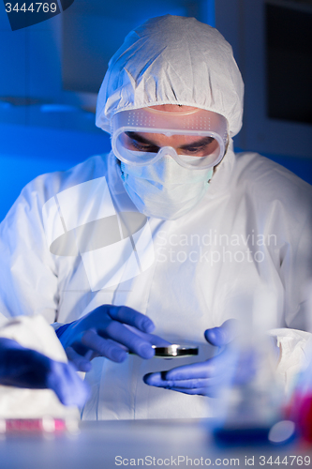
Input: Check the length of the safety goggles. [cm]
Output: 17.2 cm.
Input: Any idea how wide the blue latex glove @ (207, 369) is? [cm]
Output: 8.5 cm.
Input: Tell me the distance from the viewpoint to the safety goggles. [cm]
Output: 92.7 cm.
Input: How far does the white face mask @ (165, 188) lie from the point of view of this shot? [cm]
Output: 97.5 cm.
